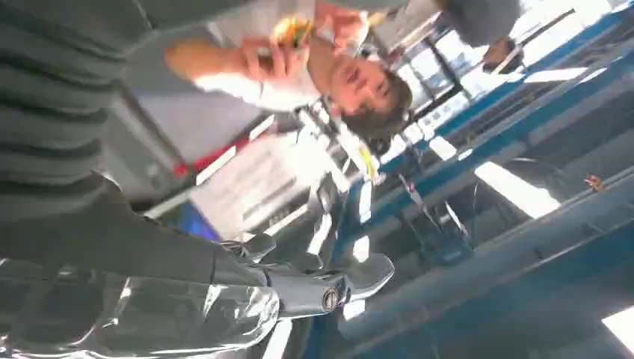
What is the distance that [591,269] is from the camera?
1900mm

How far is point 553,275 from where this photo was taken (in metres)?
1.988

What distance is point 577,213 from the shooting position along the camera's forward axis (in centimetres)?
205.8

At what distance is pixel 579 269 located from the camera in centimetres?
193.0

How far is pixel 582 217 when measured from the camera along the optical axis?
2058mm

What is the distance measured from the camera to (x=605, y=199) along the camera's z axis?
1.988 meters

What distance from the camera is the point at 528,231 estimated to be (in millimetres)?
2156
